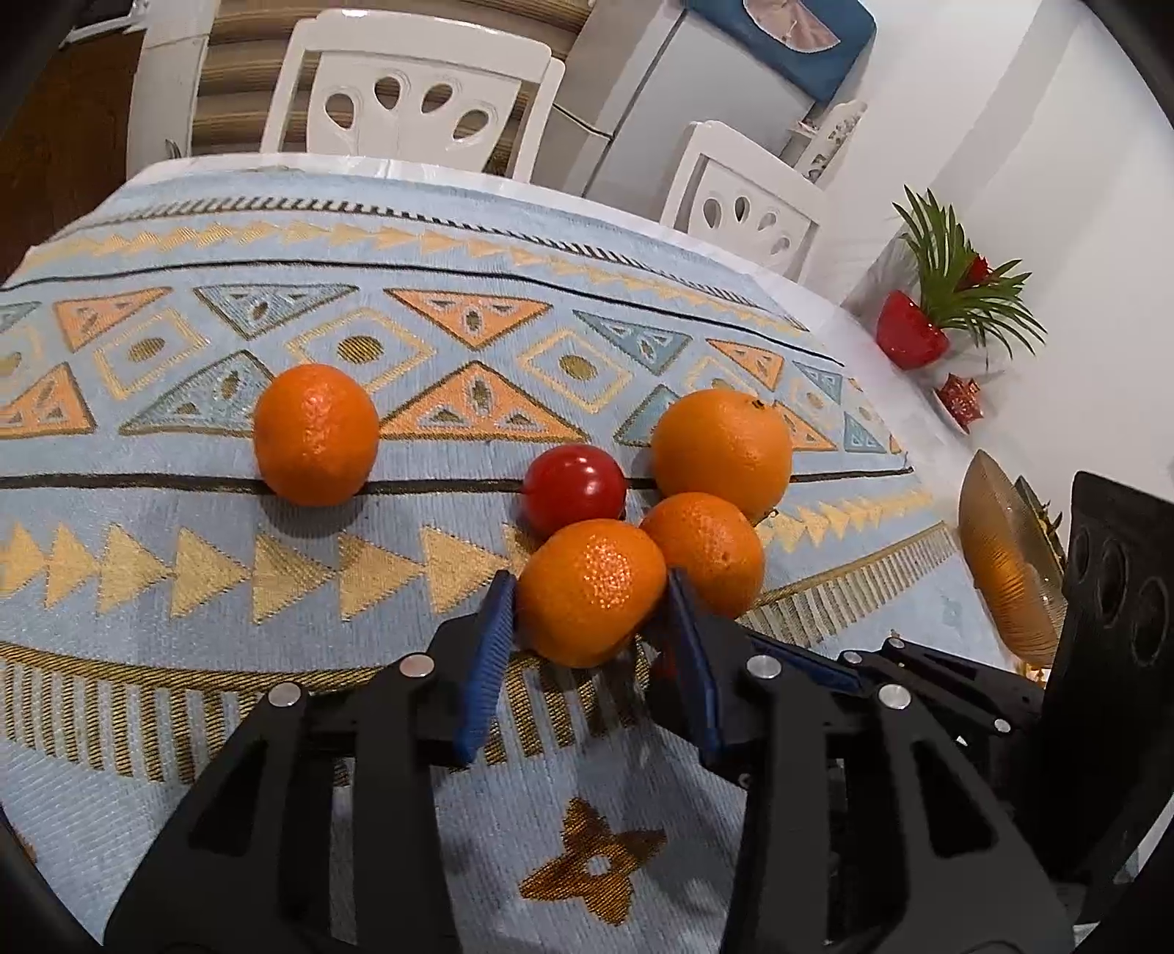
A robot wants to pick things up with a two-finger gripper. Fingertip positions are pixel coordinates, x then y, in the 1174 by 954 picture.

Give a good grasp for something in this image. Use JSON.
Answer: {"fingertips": [[224, 471], [411, 449]]}

